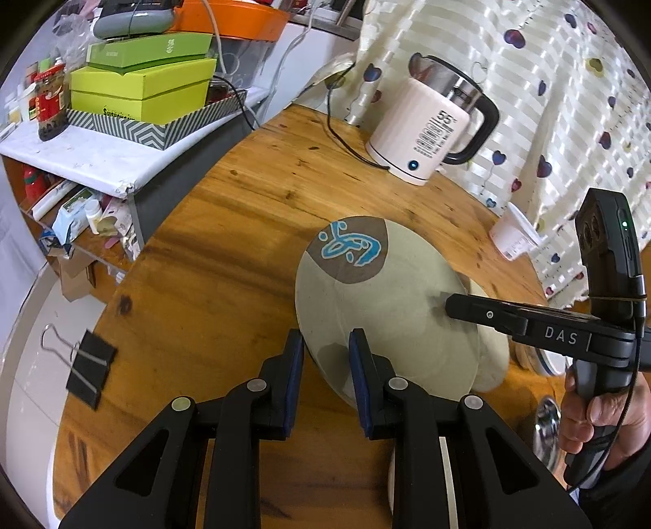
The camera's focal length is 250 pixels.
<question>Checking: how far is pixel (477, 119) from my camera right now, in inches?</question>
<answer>Depth: 16.7 inches.</answer>
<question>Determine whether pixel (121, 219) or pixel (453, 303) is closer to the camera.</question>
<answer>Looks like pixel (453, 303).</answer>
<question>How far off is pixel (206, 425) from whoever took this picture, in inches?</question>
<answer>2.5 inches, roughly.</answer>
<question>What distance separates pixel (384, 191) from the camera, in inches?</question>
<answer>The depth is 14.3 inches.</answer>
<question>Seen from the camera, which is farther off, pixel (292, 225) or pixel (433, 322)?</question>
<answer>Pixel (292, 225) is more distant.</answer>
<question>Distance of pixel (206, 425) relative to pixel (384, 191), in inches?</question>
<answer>roughly 14.6 inches</answer>
